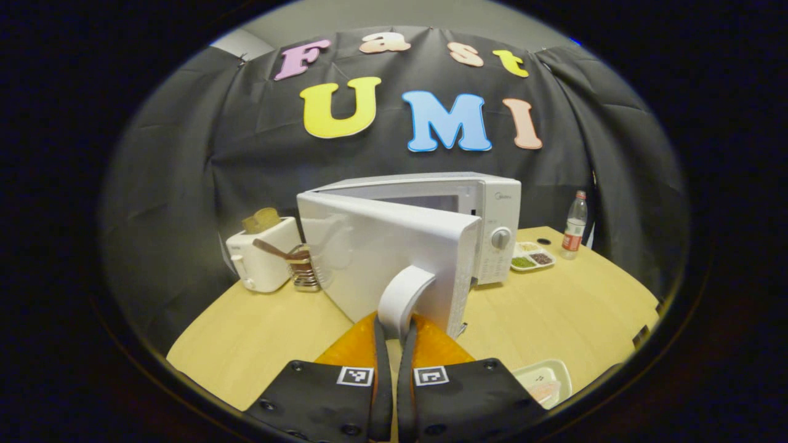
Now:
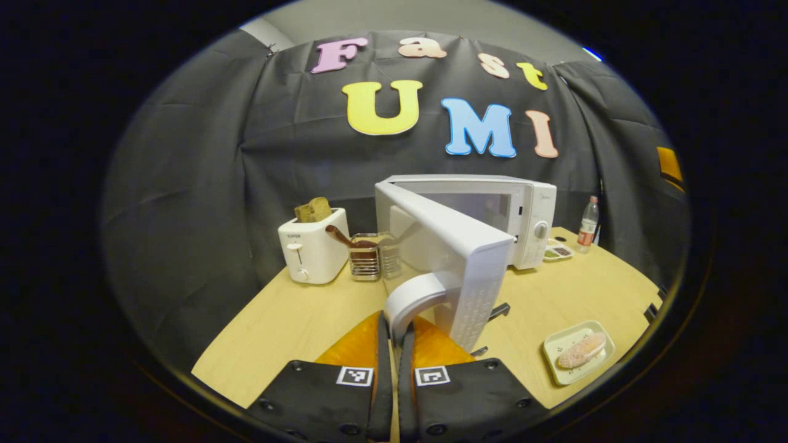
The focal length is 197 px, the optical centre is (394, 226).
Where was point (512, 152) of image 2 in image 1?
[487, 145]
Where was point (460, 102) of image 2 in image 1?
[424, 94]
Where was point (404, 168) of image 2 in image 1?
[363, 170]
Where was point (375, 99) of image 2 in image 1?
[331, 101]
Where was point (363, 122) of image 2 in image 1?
[319, 125]
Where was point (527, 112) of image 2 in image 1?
[504, 100]
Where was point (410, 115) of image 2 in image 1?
[367, 114]
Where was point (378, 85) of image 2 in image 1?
[335, 85]
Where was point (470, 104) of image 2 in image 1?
[435, 96]
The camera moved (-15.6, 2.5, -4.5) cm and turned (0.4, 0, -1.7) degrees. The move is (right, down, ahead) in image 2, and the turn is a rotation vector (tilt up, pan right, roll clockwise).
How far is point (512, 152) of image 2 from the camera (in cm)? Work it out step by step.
Same point in image 1: (487, 145)
Lens distortion: too large to triangulate
Estimated depth ≈ 75.3 cm
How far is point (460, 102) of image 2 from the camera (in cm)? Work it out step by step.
Same point in image 1: (424, 94)
Lens distortion: too large to triangulate
Estimated depth ≈ 69.3 cm
